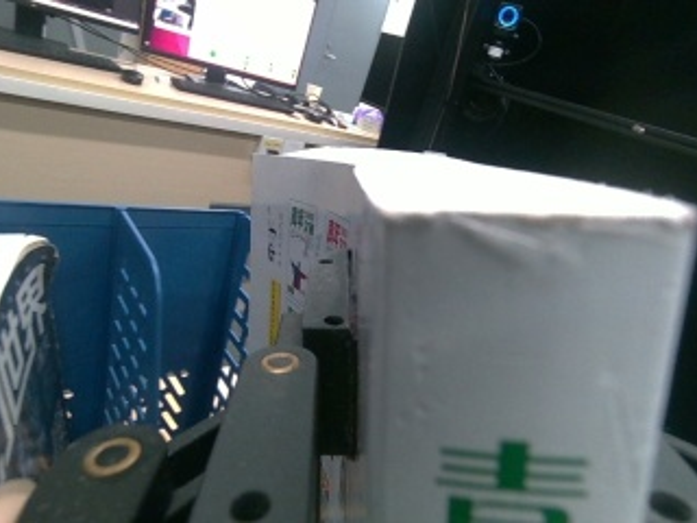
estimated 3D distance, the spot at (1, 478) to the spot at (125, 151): 1.37 m
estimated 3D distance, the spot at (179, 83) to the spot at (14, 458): 1.56 m
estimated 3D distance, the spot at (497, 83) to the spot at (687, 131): 0.58 m
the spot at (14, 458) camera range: 0.20 m
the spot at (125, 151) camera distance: 1.37 m
